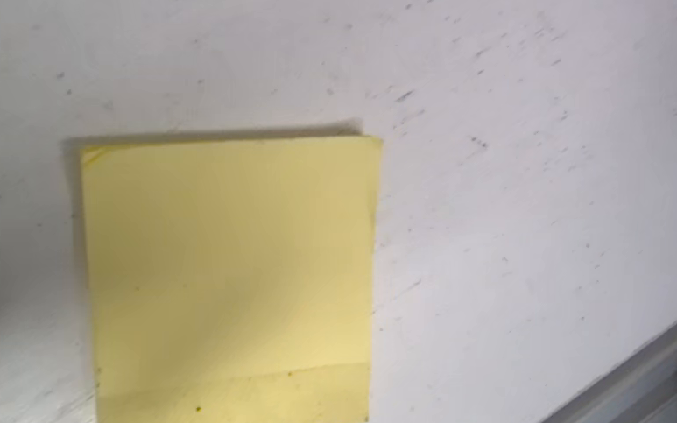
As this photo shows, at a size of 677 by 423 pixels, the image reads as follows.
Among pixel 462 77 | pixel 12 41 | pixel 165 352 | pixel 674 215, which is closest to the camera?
pixel 12 41

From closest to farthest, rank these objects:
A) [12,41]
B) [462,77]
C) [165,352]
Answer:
[12,41] → [165,352] → [462,77]

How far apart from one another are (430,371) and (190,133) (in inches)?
3.94

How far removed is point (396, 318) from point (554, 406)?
0.07 meters

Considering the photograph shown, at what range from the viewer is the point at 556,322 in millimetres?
206

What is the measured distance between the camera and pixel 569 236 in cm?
20.4

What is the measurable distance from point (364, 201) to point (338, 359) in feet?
0.14

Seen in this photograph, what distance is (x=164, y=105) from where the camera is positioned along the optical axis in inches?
5.58

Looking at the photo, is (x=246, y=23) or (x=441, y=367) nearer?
(x=246, y=23)

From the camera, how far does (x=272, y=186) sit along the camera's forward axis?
151mm

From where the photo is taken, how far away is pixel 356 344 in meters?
0.17

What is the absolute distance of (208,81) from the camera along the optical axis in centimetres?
14.6

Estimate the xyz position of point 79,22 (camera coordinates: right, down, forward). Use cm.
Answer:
(-6.0, -4.1, 13.1)

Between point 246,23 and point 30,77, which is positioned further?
point 246,23

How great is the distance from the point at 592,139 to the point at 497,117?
0.04m

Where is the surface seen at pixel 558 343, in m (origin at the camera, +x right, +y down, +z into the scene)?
(0.069, 0.041, 0.208)

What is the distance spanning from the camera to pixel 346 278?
16.2cm

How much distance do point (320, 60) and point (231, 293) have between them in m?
0.06

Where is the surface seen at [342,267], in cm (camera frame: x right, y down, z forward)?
(0.0, 1.4, 16.1)

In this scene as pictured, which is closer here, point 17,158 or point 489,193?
point 17,158

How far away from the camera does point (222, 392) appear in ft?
0.50

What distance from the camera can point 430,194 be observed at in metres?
0.18

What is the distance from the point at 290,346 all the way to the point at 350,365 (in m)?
0.02
